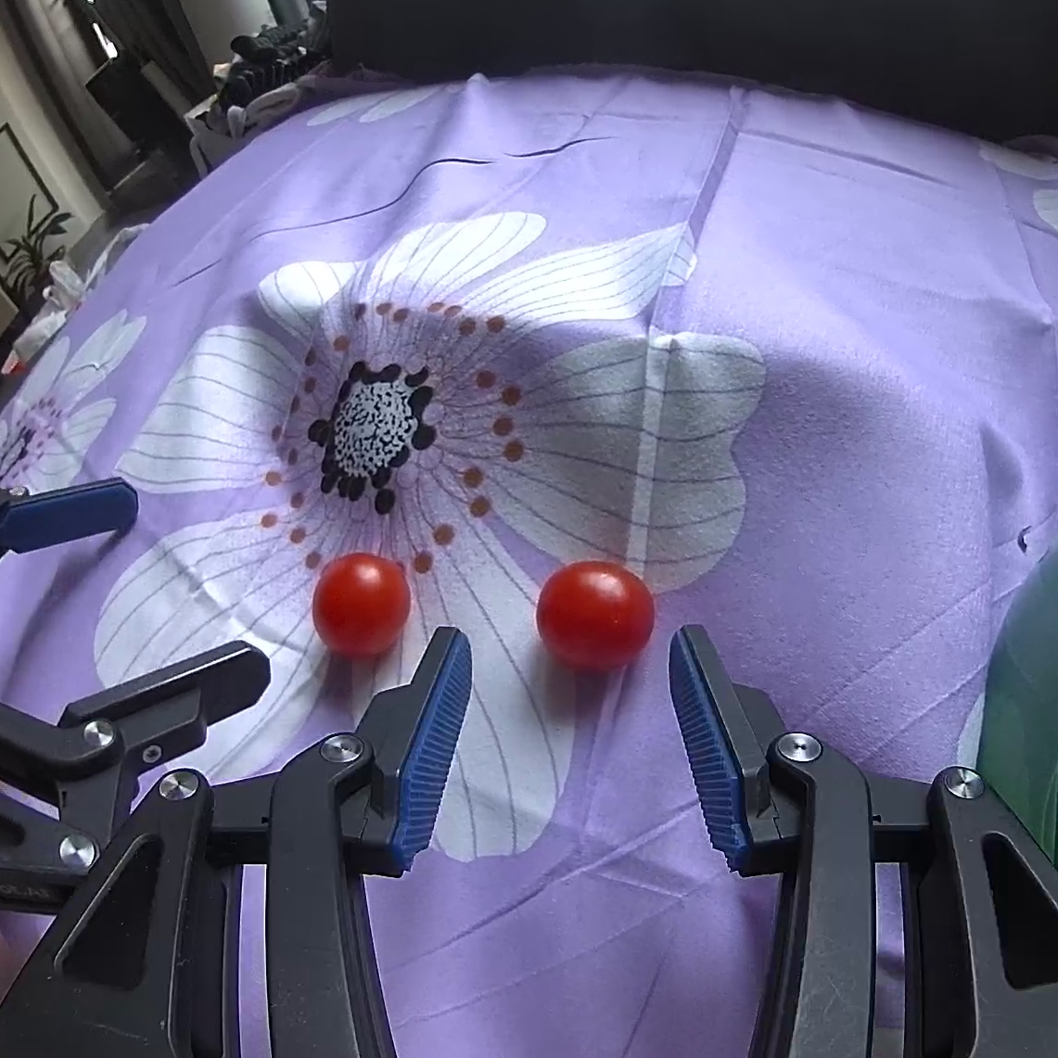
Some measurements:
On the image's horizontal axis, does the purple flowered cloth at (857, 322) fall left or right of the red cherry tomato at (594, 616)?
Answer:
right
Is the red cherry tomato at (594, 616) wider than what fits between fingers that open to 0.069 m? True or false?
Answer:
false
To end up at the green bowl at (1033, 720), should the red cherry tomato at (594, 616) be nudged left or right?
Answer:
right
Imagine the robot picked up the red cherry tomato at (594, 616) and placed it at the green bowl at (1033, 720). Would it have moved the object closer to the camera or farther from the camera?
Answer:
closer
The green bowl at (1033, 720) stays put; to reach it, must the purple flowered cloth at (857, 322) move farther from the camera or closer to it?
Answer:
closer
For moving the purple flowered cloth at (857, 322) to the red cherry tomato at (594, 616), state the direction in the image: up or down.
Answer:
down
